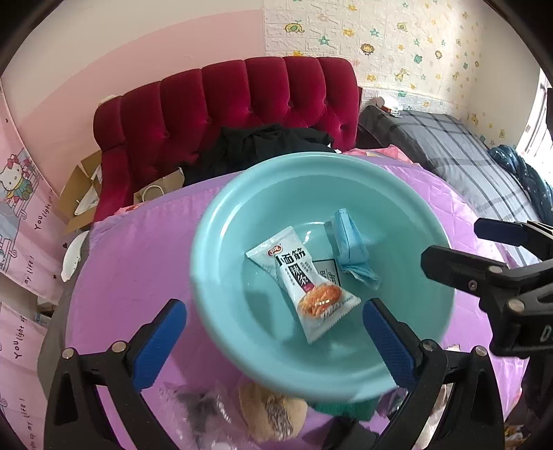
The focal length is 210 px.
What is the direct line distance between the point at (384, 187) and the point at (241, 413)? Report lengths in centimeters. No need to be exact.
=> 32
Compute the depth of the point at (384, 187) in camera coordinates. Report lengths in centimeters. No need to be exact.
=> 24
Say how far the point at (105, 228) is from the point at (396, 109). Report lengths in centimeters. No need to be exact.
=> 145
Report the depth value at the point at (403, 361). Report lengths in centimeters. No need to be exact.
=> 6
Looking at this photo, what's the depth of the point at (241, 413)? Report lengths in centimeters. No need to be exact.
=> 18
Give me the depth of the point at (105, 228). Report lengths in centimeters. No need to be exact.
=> 30
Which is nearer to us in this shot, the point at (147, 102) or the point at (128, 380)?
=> point at (128, 380)
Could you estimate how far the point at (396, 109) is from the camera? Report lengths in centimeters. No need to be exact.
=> 95
